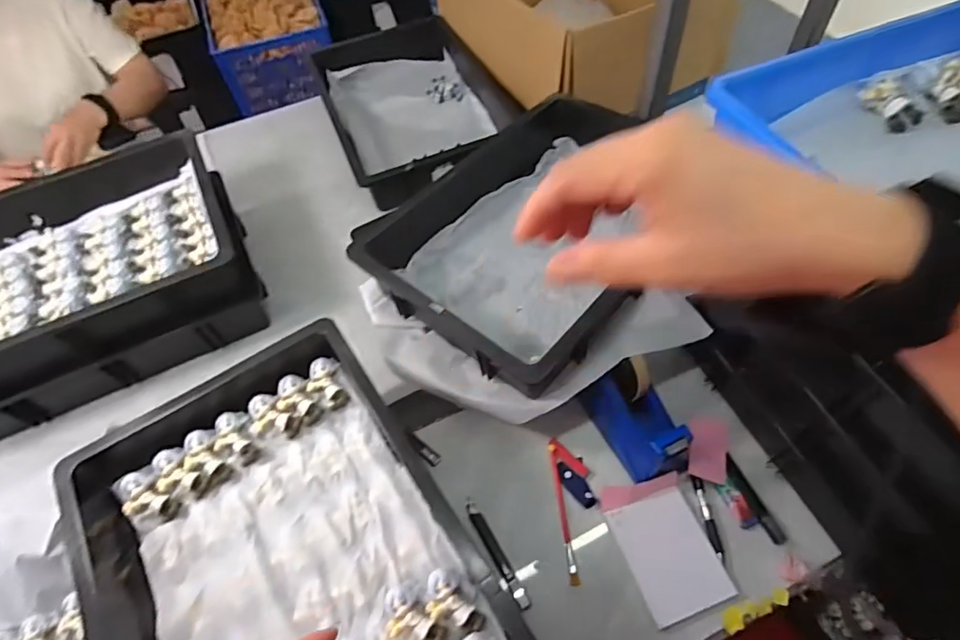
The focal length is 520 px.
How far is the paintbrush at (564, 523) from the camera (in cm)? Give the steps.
Opposite edges: (553, 442), (576, 586)
True span parallel to the image plane ≈ 17.8 cm
Span in pixels = √((576 - 553)² + (586 - 442)²) = 146 px
Depth = focal length · true span / span in pixels = 520 · 17.8 / 146 = 63.4 cm
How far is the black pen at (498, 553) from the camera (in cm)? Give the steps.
Opposite edges: (467, 504), (527, 609)
True span parallel to the image plane ≈ 14.4 cm
Span in pixels = √((527 - 467)² + (609 - 504)²) = 121 px
Depth = focal length · true span / span in pixels = 520 · 14.4 / 121 = 61.9 cm
